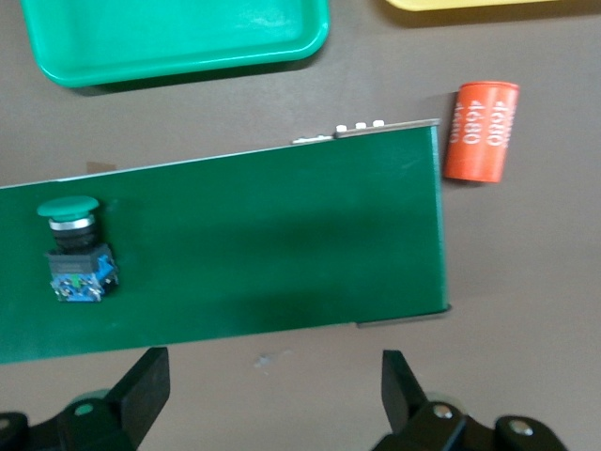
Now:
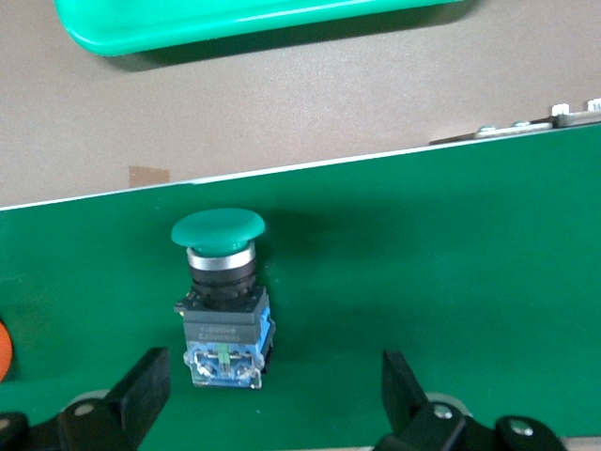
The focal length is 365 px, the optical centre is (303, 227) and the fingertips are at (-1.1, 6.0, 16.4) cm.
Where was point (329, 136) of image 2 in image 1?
[225, 142]
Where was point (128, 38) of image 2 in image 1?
[82, 77]
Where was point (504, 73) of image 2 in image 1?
[335, 102]
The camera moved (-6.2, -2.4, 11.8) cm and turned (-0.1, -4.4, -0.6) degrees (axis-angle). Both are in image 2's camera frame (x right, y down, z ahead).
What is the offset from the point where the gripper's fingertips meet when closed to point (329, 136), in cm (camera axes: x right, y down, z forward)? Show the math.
In image 1: (225, 142)
Lens distortion: small
With the camera's turn undone = (225, 142) rotated by (0.1, 4.4, 0.6) degrees = (255, 142)
Parallax in x = 255 - 329 = -74 px
Pixels from centre = 255 - 303 = -48 px
Depth = (focal length × move right - pixels from centre × move ahead) / parallax = (365 × (-6.2) - (-48) × 11.8) / (-74) = (-2263 - (-566.4)) / (-74) = -1696.6 / (-74) = 22.9 cm
Right of the camera = (x - centre x) × depth / focal length = (329 - 303) × 22.9 / 365 = 1.6 cm
Down from the camera = (y - centre y) × depth / focal length = (136 - 227) × 22.9 / 365 = -5.7 cm
Offset = (right, down, depth) - fingertips = (1.6, -5.7, 22.9) - (-1.1, 6.0, 16.4) = (2.7, -11.7, 6.5) cm
Would closing now pinch that exact spot? no
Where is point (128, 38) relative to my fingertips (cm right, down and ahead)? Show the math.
In image 1: (82, 77)
Lens distortion: small
With the camera's turn undone = (82, 77) rotated by (0.1, 4.4, 0.6) degrees = (120, 80)
Parallax in y = 80 - 38 = 42 px
Pixels from centre = 80 - 227 = -147 px
Depth = (focal length × move down - pixels from centre × move ahead) / parallax = (365 × (-2.4) - (-147) × 11.8) / 42 = (-876 - (-1734.6)) / 42 = 858.6 / 42 = 20.4 cm
Right of the camera ≈ -9.9 cm
Down from the camera ≈ -10.7 cm
Offset = (right, down, depth) - fingertips = (-9.9, -10.7, 20.4) - (-1.1, 6.0, 16.4) = (-8.8, -16.7, 4.0) cm
Would closing now pinch that exact spot? no
